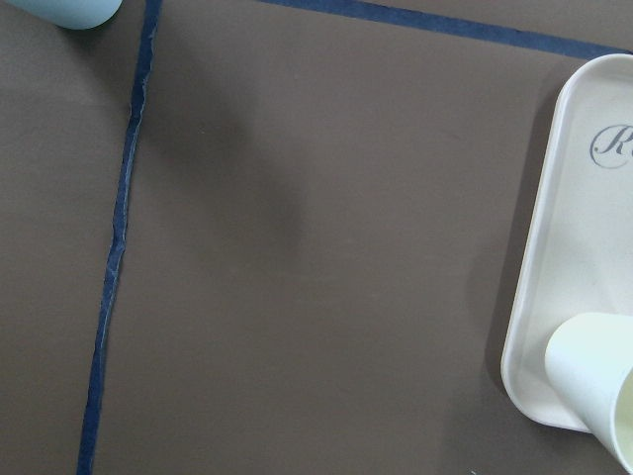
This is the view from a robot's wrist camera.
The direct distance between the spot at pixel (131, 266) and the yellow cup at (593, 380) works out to 25.6cm.
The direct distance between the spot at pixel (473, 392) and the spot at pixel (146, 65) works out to 27.6cm.
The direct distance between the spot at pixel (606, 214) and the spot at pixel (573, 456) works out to 15.0cm.
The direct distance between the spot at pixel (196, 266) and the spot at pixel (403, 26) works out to 18.7cm.
